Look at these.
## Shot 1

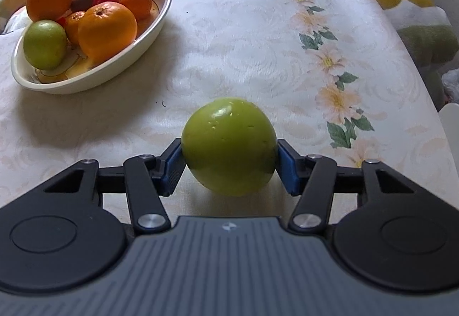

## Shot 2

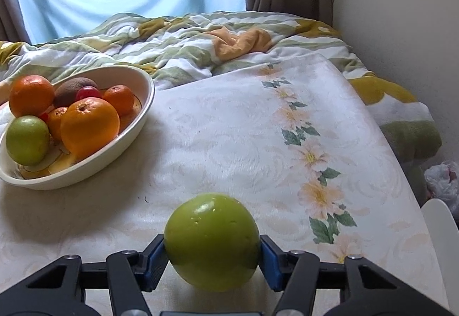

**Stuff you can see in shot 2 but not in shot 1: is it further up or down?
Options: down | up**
up

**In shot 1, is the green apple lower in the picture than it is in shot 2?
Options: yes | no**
no

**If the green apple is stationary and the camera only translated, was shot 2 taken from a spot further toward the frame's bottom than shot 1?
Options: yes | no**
no

